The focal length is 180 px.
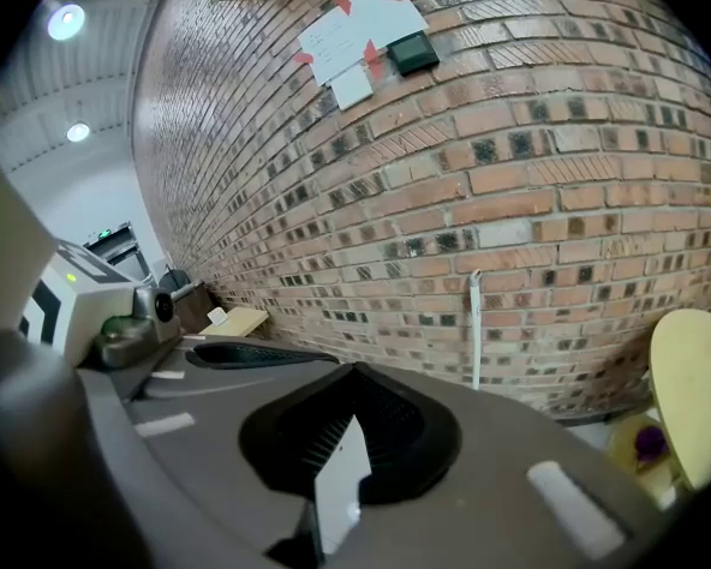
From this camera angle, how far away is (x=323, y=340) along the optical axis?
0.92 meters

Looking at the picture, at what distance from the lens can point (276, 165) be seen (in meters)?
0.50

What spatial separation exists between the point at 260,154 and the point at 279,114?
0.528ft

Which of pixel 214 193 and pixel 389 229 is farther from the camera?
pixel 214 193

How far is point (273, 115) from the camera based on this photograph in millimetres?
410

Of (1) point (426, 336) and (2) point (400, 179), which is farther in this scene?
(1) point (426, 336)

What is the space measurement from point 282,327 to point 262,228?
0.64 meters

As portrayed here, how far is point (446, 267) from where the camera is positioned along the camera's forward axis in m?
0.43

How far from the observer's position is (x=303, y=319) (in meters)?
0.91

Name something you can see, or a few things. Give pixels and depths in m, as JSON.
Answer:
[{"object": "broom", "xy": [476, 327], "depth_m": 0.413}]

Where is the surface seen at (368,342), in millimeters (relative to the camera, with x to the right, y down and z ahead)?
(52, 245, 743)

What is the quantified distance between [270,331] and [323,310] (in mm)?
726

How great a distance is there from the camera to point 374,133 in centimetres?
34.0

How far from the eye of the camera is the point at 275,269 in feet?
2.63

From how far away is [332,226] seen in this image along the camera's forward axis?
0.53 metres

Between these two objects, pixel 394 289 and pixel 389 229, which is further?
pixel 394 289

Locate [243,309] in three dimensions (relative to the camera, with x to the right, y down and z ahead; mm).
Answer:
(-866, 195, 1277)

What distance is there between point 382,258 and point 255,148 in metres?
0.60
